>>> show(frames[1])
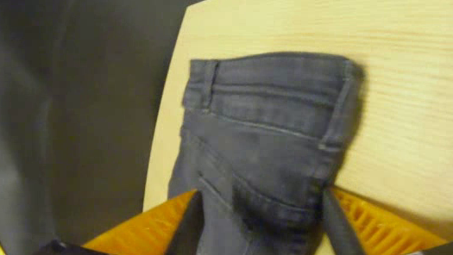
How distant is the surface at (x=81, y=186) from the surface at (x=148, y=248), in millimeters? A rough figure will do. 442 mm
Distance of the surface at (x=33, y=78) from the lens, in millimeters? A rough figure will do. 361 mm
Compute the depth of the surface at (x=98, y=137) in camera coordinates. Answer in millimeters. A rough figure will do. 447 mm
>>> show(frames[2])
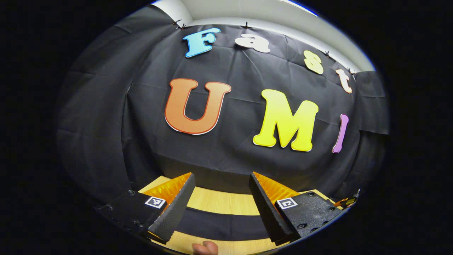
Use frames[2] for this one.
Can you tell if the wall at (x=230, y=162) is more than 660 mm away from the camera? No
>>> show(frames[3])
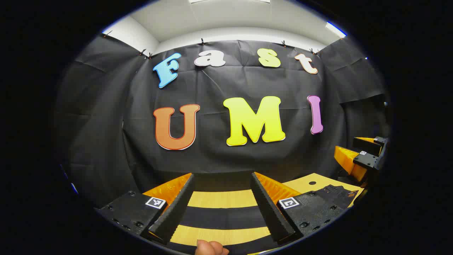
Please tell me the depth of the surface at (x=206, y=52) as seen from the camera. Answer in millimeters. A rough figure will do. 654 mm
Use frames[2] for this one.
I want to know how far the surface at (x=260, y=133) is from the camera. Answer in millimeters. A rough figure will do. 481 mm
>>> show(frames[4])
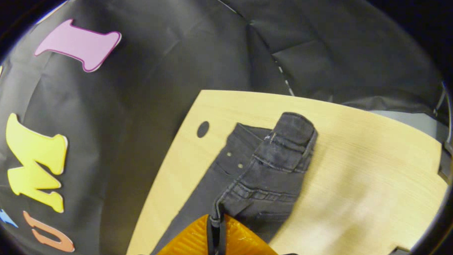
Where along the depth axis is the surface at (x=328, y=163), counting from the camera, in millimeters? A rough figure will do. 192 mm
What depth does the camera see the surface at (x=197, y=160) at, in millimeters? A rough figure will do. 408 mm
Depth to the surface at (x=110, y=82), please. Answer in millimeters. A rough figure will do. 375 mm
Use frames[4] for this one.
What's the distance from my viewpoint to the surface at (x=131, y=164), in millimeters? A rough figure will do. 473 mm
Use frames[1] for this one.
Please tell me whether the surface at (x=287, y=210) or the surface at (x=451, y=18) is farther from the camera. The surface at (x=287, y=210)
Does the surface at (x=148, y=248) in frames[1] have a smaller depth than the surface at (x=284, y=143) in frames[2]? Yes
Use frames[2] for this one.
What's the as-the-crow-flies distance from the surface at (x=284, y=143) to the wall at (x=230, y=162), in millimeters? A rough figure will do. 271 mm
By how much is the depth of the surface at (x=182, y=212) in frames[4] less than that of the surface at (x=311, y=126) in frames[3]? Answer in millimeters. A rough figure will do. 240 mm
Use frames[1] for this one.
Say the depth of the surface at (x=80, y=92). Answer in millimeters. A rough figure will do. 410 mm
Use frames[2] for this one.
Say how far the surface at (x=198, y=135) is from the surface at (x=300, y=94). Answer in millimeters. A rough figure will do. 564 mm
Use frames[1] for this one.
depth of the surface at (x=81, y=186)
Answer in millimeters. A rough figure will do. 458 mm
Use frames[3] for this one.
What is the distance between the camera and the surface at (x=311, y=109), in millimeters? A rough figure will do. 575 mm
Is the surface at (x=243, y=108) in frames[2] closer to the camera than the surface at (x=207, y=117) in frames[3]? Yes
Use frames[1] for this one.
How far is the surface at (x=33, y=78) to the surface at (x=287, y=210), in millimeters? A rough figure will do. 426 mm
